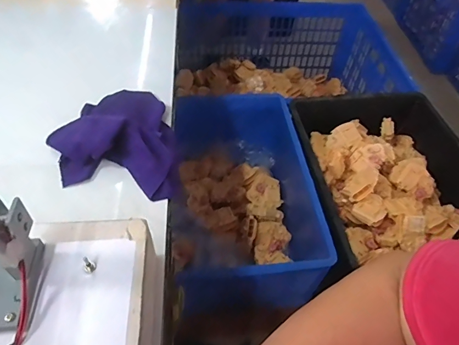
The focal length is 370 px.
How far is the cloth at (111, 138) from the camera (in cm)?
45.7
